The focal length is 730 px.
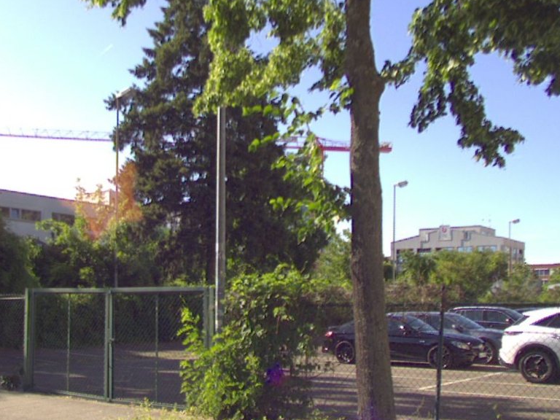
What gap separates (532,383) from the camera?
16387 millimetres

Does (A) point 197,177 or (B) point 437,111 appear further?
(A) point 197,177

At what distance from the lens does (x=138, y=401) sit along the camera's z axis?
12.0 metres

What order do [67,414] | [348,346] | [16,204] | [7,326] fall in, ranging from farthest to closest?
[16,204] > [7,326] > [67,414] > [348,346]

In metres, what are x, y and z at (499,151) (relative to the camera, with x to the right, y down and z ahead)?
(1.68, -0.42, 6.07)

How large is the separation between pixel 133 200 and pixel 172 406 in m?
29.1

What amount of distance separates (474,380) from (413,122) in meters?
12.3

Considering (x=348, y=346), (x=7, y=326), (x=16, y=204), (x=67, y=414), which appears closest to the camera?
(x=348, y=346)

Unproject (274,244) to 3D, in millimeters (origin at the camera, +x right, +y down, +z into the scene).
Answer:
(-342, 1809, 39346)

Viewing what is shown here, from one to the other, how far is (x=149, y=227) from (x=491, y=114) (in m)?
31.1

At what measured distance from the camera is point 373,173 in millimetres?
5407

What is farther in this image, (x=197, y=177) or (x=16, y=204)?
(x=16, y=204)

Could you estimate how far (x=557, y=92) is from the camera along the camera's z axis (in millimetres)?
4864

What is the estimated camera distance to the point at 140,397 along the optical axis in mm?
12537

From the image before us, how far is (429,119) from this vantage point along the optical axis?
6191mm

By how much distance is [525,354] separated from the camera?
54.3 feet

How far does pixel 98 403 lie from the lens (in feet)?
35.8

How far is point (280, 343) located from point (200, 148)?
1109 inches

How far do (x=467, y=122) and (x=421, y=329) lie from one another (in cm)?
338

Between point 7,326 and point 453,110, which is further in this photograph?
point 7,326

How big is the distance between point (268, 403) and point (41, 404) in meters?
3.90

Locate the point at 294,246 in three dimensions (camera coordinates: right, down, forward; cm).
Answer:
(73, 213, 4329)

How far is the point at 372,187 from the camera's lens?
5.37 metres
